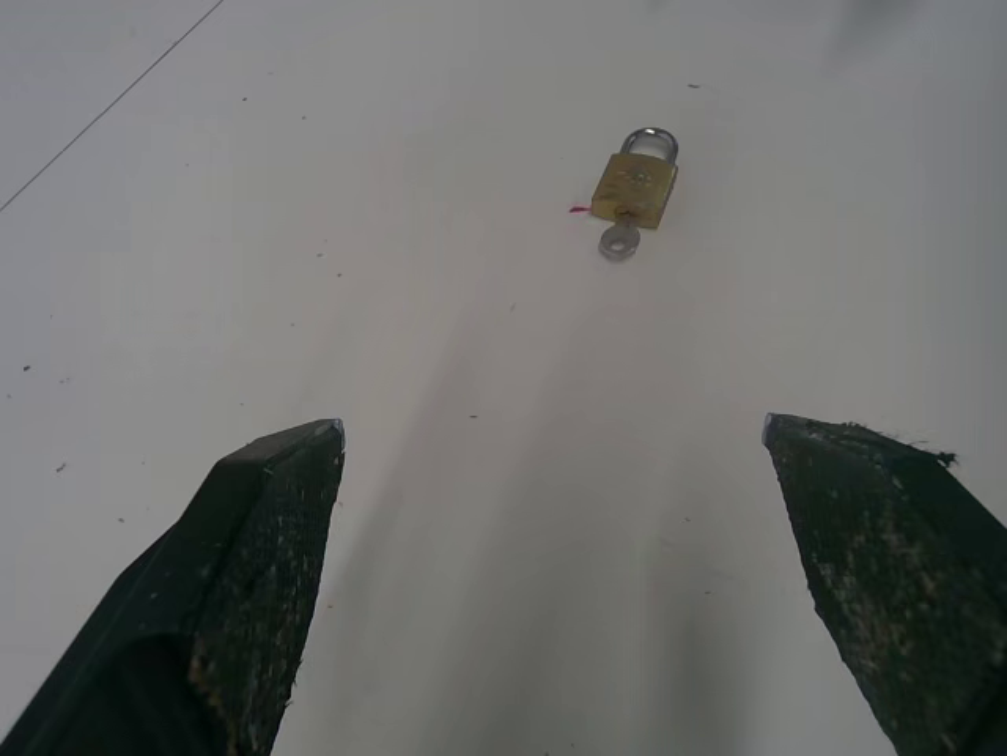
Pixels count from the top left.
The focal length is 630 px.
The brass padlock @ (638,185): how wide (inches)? Around 1.0 inches
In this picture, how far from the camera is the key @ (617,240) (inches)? Around 8.1 inches
